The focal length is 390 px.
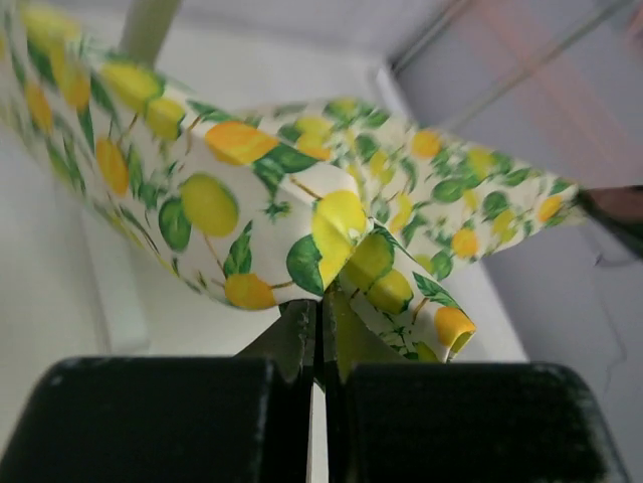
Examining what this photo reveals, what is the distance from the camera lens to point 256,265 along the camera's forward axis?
0.400ft

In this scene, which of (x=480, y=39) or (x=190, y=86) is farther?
(x=480, y=39)

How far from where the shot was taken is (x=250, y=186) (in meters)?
0.119

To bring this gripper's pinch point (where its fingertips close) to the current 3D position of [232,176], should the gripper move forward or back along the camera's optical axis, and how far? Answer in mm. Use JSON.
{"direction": "back", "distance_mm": 28}

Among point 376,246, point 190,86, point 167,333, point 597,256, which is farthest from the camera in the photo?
point 597,256

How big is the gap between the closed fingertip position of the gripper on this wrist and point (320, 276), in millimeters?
33

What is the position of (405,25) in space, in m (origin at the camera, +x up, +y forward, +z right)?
(0.407, 0.758, 0.162)

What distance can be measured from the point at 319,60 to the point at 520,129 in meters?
0.382

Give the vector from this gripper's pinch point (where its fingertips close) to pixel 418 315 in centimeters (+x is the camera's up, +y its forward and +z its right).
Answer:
(-0.7, -2.6, 3.2)

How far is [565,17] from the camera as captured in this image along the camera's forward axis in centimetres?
62.8

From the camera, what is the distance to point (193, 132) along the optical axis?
125 mm

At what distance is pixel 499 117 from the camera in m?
0.734

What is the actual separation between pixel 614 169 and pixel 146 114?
0.715 metres

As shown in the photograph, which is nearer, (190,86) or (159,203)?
(159,203)

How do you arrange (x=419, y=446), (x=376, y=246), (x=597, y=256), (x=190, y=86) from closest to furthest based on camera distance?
1. (x=419, y=446)
2. (x=376, y=246)
3. (x=190, y=86)
4. (x=597, y=256)

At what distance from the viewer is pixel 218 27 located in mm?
579

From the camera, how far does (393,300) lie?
0.128 m

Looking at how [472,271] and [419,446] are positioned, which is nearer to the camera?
[419,446]

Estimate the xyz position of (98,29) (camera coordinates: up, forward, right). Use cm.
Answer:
(24.3, 46.2, -26.1)

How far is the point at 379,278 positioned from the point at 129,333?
0.277m

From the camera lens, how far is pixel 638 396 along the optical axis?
64.5 centimetres

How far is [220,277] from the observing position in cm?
13.1

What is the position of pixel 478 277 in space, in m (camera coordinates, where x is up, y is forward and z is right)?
(-0.072, 0.713, 0.286)

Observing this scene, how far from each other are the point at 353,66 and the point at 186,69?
1.148ft

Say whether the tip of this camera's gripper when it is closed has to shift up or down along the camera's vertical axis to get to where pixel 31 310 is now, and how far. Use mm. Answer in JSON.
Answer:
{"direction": "down", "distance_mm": 41}

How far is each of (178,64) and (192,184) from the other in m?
0.450

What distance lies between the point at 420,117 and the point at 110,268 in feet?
2.345
